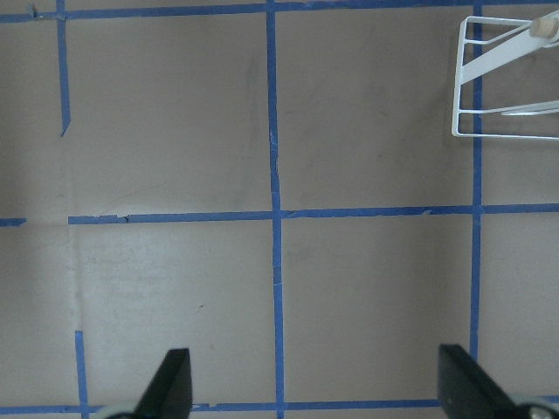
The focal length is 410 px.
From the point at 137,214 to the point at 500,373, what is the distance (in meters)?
0.484

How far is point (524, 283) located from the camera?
0.490m

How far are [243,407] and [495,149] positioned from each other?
43.7 cm

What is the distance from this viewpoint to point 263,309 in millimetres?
496

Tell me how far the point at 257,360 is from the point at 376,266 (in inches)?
7.37

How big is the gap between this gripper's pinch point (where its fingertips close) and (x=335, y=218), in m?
0.333

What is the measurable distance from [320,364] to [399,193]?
0.756ft

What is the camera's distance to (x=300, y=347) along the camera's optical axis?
0.499 metres

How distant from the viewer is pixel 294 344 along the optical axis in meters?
0.499

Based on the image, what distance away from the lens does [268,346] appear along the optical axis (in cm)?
49.9

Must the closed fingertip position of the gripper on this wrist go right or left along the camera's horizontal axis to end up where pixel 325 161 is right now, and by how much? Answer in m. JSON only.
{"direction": "right", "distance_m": 0.040}

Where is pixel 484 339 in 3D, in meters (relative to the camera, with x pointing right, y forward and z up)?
(0.248, 0.496, -0.159)

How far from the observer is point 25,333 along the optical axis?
50.1cm

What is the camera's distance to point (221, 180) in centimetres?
48.3

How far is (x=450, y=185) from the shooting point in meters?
0.481

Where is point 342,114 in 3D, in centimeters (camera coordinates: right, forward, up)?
(7.2, 47.5, 11.1)

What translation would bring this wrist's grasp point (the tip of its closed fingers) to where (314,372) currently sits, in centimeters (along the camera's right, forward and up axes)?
(3.0, 34.1, -14.3)

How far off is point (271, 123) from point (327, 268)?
0.608ft

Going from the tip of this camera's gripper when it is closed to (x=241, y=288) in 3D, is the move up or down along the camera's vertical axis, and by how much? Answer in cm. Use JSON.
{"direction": "down", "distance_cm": 3.8}

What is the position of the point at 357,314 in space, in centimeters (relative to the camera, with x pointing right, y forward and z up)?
(9.3, 49.5, -12.8)

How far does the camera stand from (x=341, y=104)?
47.4cm

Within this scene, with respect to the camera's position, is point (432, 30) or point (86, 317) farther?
point (86, 317)

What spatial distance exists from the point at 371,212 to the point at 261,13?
26.4 centimetres
